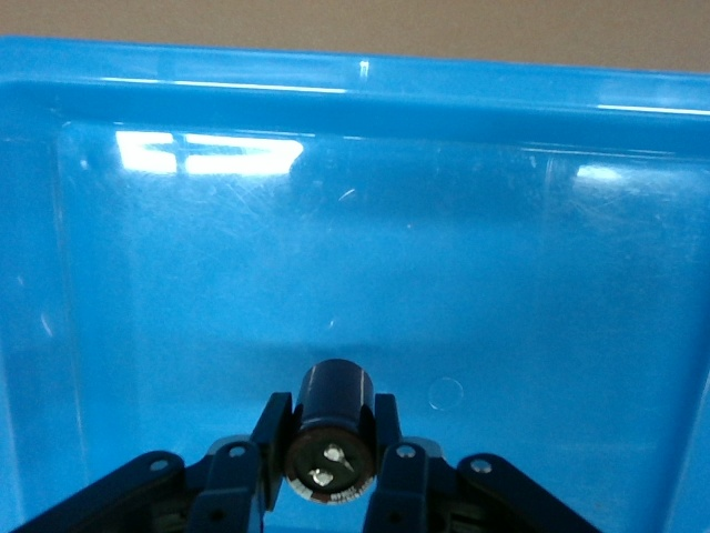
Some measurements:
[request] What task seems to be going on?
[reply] The gripper seems to be picking up a capacitor from a blue tray or placing it there.
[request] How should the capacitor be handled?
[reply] Grip its sides, avoid touching the terminals.
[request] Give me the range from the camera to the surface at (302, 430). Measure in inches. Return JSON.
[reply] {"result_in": 5.3}
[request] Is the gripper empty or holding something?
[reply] It is holding a dark cylindrical part between its fingers.
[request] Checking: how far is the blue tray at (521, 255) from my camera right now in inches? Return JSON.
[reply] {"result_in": 7.0}
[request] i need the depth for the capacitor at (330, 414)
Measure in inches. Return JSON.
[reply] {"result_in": 5.4}
